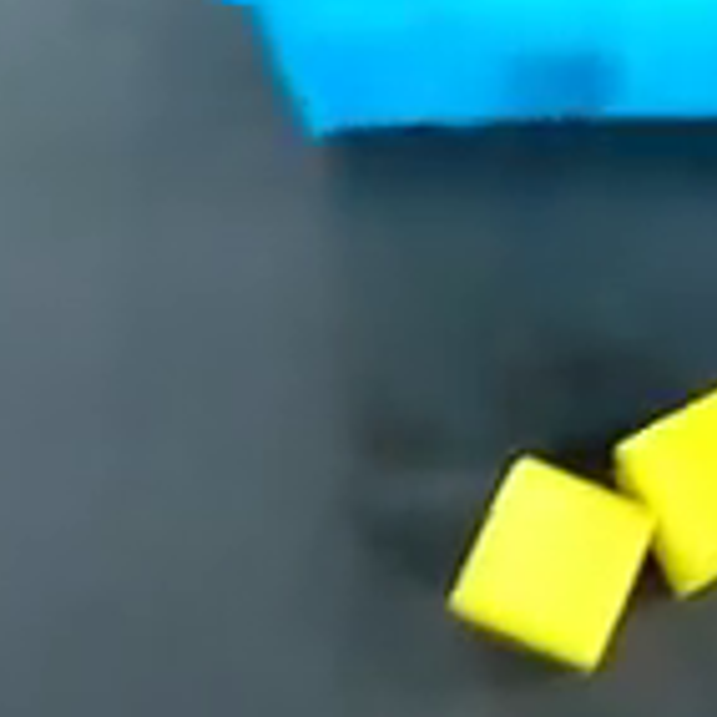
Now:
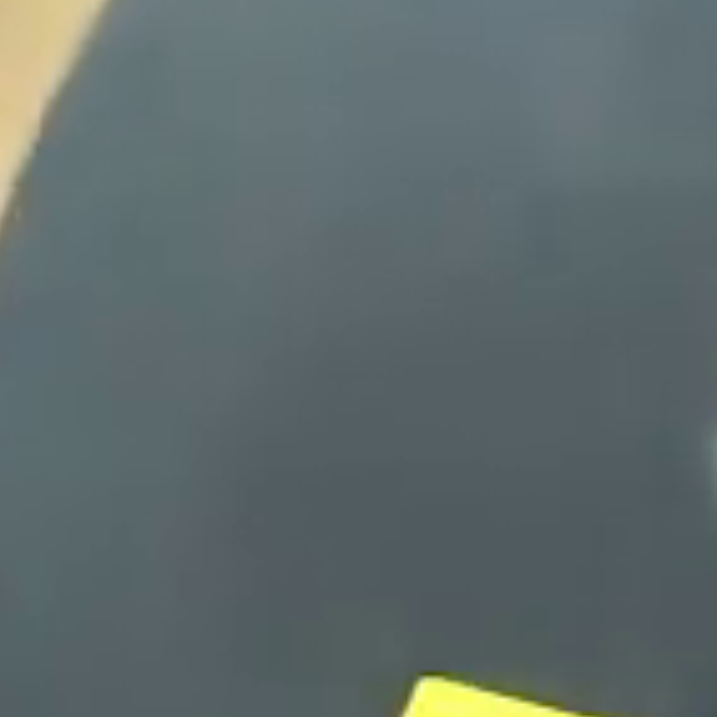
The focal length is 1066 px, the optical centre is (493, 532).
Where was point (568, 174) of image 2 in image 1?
[66, 541]
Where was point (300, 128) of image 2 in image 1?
out of view
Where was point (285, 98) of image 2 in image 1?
out of view
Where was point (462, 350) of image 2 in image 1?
out of view
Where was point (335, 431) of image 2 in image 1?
out of view
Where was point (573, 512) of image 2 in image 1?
out of view
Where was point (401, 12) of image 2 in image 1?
out of view
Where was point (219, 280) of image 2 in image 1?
out of view
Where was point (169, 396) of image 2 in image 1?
out of view
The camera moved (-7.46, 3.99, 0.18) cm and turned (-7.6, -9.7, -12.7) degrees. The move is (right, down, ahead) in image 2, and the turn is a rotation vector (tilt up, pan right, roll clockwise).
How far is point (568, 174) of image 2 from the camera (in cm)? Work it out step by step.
Match in image 1: (66, 541)
Lens distortion: too large to triangulate
Depth by eye ≈ 25.4 cm
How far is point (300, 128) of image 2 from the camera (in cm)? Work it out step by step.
Match in image 1: out of view, so can't triangulate
Depth by eye ≈ 27.3 cm
